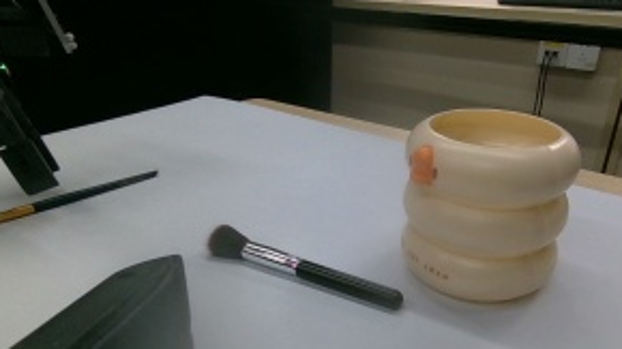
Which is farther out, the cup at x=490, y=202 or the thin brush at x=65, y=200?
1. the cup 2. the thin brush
2
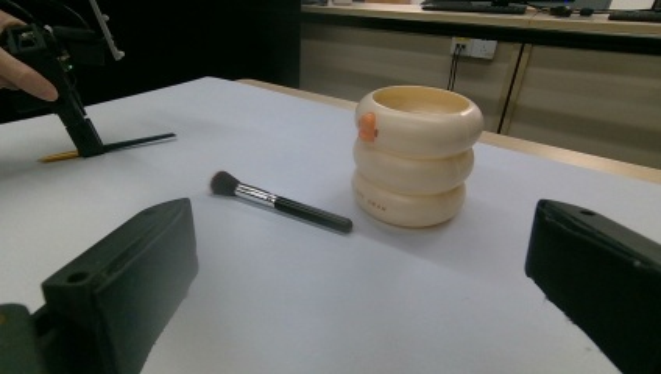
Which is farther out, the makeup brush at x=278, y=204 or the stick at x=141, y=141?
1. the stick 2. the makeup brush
1
